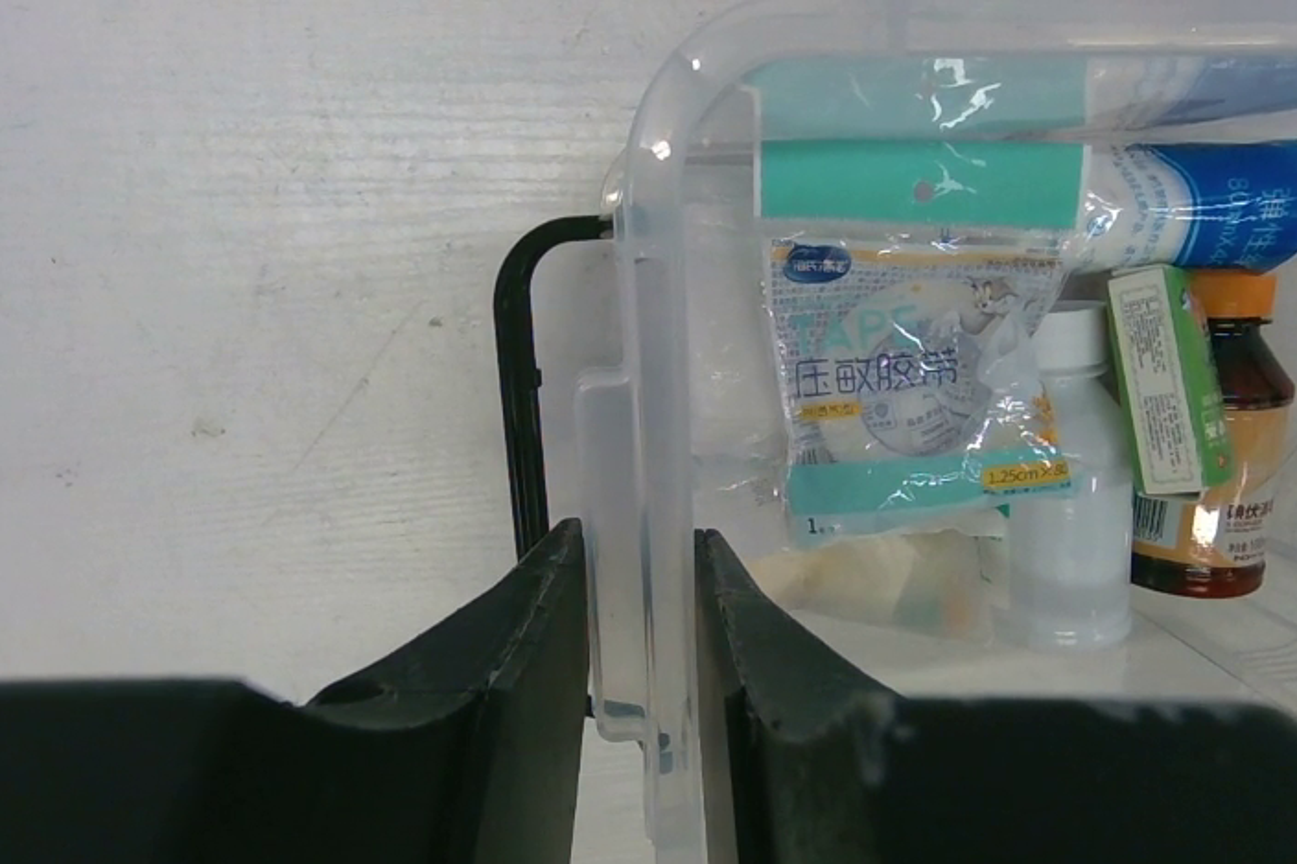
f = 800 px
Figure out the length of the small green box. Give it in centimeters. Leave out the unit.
6
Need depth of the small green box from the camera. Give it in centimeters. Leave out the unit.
21
